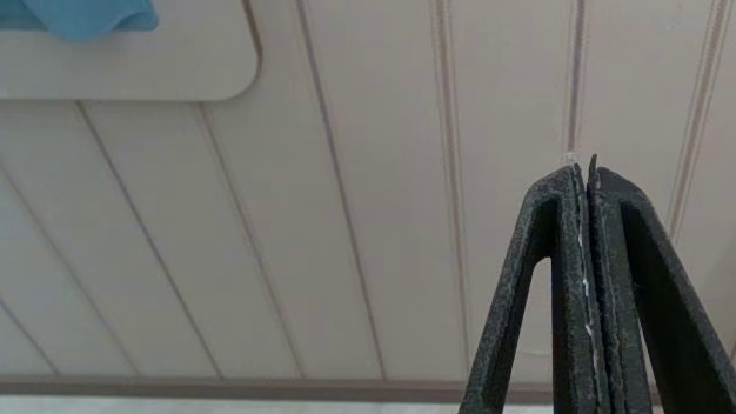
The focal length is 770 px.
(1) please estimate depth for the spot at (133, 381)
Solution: 126 cm.
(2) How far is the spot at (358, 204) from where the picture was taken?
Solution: 90 cm.
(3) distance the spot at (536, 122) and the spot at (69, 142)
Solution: 49 cm.
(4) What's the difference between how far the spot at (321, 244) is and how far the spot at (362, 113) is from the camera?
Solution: 16 cm.
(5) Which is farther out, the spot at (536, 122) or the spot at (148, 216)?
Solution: The spot at (148, 216).
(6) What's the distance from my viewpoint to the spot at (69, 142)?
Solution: 88 cm.
